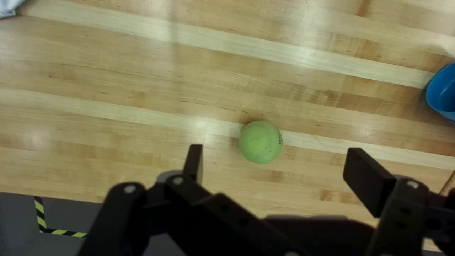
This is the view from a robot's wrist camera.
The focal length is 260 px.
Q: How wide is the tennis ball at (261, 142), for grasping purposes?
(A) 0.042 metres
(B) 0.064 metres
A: (B)
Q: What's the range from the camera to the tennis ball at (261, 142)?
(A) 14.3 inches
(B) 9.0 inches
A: (A)
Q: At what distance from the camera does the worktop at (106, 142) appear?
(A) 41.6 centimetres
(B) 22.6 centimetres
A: (A)
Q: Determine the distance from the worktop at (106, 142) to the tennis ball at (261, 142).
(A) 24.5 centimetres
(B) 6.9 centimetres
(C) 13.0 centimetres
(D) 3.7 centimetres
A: (A)
